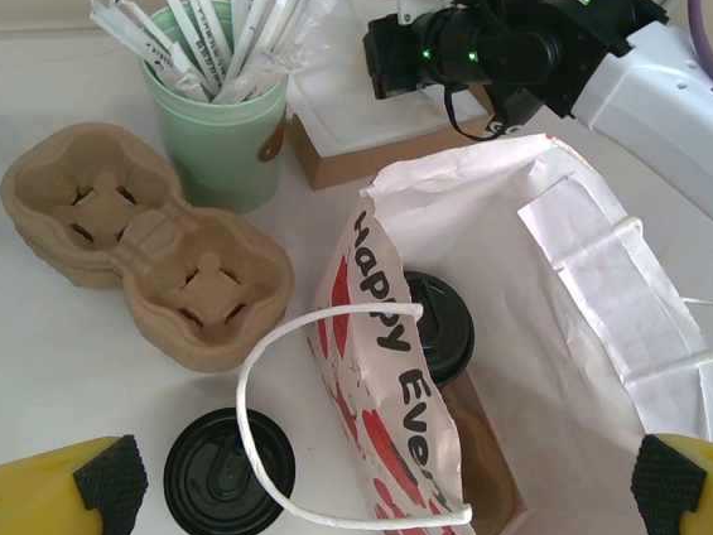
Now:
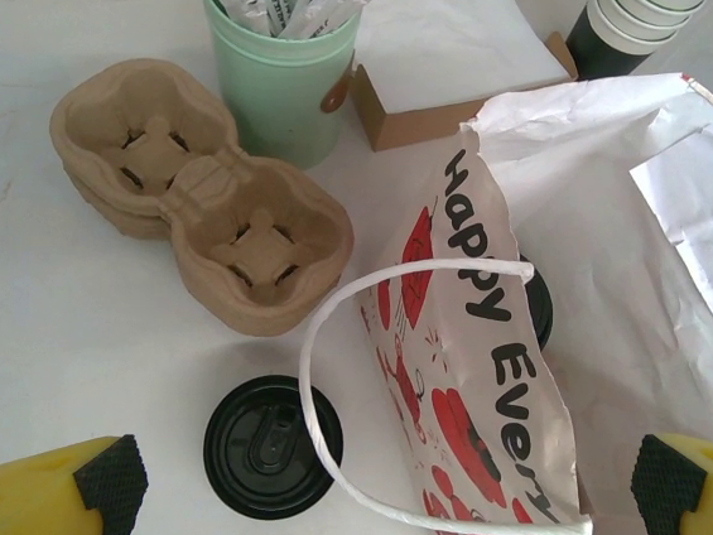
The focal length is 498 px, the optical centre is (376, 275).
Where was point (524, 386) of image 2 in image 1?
[423, 404]
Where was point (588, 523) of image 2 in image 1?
[468, 510]
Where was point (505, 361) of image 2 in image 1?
[409, 384]
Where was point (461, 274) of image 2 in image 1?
[371, 314]
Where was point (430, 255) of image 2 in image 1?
[348, 298]
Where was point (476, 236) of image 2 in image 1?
[380, 281]
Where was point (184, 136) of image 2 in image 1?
[131, 191]
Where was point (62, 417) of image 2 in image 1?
hidden
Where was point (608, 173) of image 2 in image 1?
[505, 211]
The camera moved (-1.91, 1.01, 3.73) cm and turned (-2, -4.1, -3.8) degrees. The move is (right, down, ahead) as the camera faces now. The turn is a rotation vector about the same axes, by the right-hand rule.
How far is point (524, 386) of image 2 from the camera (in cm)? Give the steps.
Same point in image 1: (423, 404)
Lens distortion: small
Without the rotation = (423, 404) rotated by (2, 4.1, 3.8) degrees = (451, 391)
Disparity in x = 451 - 524 = -73 px
Pixels from centre = 451 - 376 = 75 px
Depth = (focal length × move right - pixels from centre × move ahead) / disparity = (498 × (-1.91) - 75 × 3.73) / (-73) = (-951.18 - 279.75) / (-73) = -1230.93 / (-73) = 16.9 cm
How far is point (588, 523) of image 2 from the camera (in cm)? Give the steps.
Same point in image 1: (468, 510)
Lens distortion: small
Without the rotation = (468, 510) rotated by (2, 4.1, 3.8) degrees = (488, 499)
Disparity in x = 488 - 588 = -100 px
Pixels from centre = 488 - 376 = 112 px
Depth = (focal length × move right - pixels from centre × move ahead) / disparity = (498 × (-1.91) - 112 × 3.73) / (-100) = (-951.18 - 417.76) / (-100) = -1368.94 / (-100) = 13.7 cm
